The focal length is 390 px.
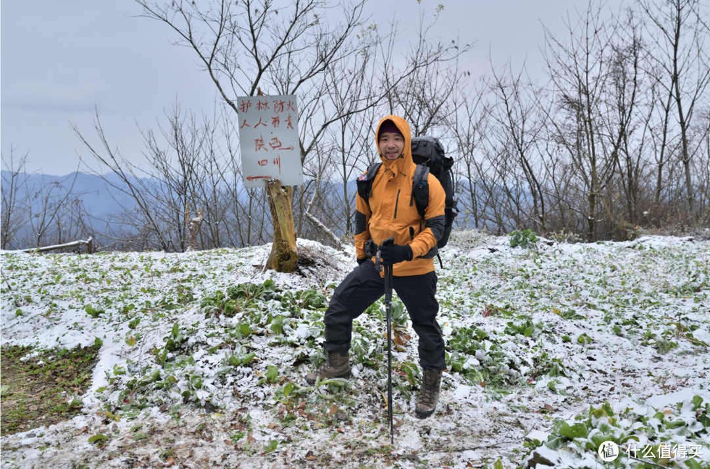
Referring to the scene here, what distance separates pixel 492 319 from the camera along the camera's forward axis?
4969 millimetres

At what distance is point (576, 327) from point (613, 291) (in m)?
1.77

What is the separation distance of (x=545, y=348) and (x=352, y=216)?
1107 cm

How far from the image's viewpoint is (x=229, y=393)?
3121 millimetres

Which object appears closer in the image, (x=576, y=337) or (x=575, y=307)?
(x=576, y=337)

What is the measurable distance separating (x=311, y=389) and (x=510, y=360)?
77.3 inches

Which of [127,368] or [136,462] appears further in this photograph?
[127,368]

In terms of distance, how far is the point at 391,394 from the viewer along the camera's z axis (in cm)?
285

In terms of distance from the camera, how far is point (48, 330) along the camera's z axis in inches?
179

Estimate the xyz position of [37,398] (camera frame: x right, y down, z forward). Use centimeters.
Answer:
(-271, 140, 331)

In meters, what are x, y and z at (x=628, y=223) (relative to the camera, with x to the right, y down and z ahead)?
(8.72, -0.33, 12.34)

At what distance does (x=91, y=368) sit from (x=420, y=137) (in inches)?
149

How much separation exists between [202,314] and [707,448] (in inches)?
163

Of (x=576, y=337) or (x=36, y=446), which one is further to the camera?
(x=576, y=337)

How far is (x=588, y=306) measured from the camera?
5402 millimetres

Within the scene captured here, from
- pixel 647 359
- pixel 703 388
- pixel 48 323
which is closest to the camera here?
pixel 703 388

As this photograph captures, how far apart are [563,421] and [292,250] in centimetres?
388

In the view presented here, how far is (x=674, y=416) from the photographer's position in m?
2.32

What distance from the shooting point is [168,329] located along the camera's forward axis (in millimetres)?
4082

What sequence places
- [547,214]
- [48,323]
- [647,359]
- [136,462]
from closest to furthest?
[136,462]
[647,359]
[48,323]
[547,214]

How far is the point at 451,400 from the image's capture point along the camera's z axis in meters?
3.25

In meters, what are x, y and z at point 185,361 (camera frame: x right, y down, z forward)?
(-1.50, 1.13, 3.44)

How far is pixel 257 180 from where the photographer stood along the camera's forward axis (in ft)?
16.2
